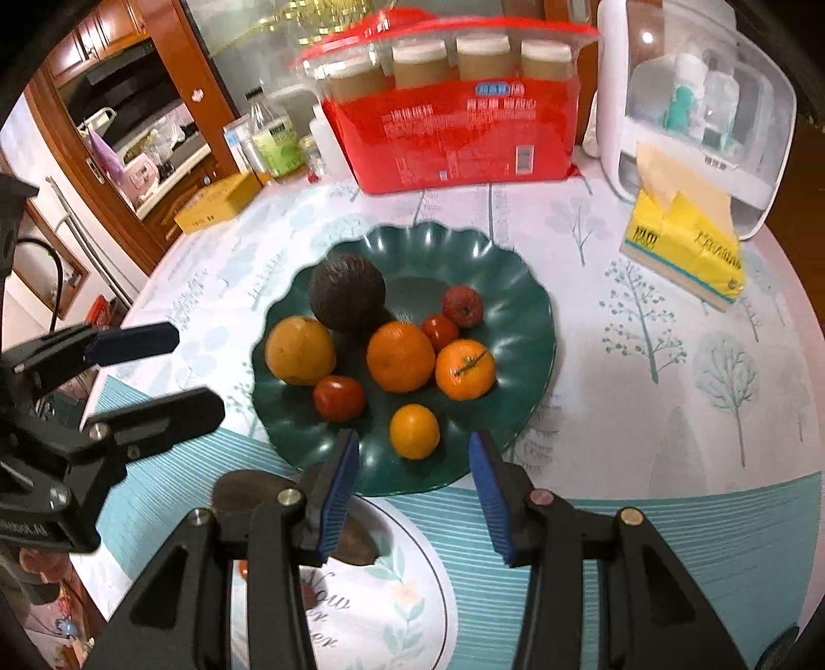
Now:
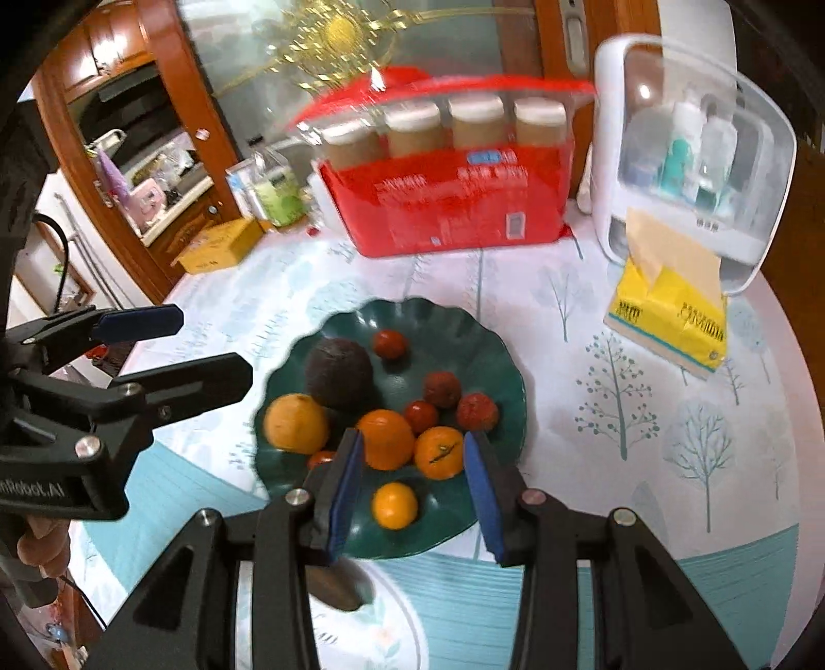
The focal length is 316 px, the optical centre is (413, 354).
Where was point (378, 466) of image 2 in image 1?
[394, 387]
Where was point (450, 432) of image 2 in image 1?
[474, 344]
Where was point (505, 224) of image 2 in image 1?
[514, 158]
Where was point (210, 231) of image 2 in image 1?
[206, 189]
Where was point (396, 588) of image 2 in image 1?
[418, 532]
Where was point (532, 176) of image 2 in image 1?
[541, 109]
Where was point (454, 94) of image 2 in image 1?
[459, 32]
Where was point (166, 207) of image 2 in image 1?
[159, 181]
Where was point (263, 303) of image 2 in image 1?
[263, 247]
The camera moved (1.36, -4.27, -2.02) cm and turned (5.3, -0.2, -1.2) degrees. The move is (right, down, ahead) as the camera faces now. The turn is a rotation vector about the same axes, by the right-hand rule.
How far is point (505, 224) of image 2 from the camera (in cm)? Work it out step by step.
Same point in image 1: (514, 158)
Lens distortion: too large to triangulate
Depth ≈ 34.3 cm
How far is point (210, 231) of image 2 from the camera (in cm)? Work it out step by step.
Same point in image 1: (206, 189)
Lens distortion: too large to triangulate
Depth ≈ 54.2 cm
